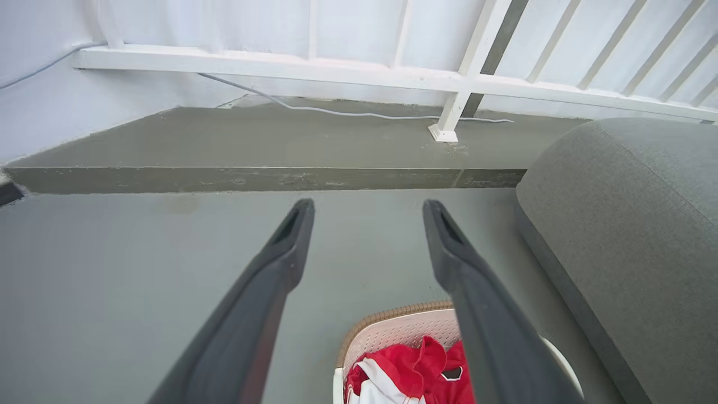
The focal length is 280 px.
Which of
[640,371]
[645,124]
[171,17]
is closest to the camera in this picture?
[640,371]

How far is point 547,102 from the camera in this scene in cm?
99.7

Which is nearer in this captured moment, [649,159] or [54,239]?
[649,159]

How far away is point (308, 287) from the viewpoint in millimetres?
508

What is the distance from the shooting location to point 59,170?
517mm

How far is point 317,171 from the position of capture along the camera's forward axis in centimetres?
63.6

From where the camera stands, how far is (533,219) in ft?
1.85

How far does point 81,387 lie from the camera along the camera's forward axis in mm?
352

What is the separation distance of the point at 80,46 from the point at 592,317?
105.4 centimetres

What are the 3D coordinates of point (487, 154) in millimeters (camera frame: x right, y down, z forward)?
(371, -111, 780)

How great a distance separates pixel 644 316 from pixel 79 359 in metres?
0.83

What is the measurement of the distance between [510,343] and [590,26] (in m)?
1.14

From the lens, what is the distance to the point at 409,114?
87.4 centimetres

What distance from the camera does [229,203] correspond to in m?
0.61

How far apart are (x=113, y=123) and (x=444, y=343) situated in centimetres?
83.7

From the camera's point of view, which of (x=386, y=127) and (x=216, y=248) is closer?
(x=216, y=248)

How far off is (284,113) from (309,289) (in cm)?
49.3

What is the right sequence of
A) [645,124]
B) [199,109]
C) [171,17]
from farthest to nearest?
[199,109] > [171,17] > [645,124]

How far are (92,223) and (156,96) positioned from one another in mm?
332

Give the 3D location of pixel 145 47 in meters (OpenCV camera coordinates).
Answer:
(-0.423, -0.288, 0.525)

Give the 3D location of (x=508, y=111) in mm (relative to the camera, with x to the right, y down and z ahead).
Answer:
(561, -303, 1006)

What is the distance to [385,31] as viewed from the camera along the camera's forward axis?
2.614ft

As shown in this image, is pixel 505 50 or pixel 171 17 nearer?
pixel 171 17
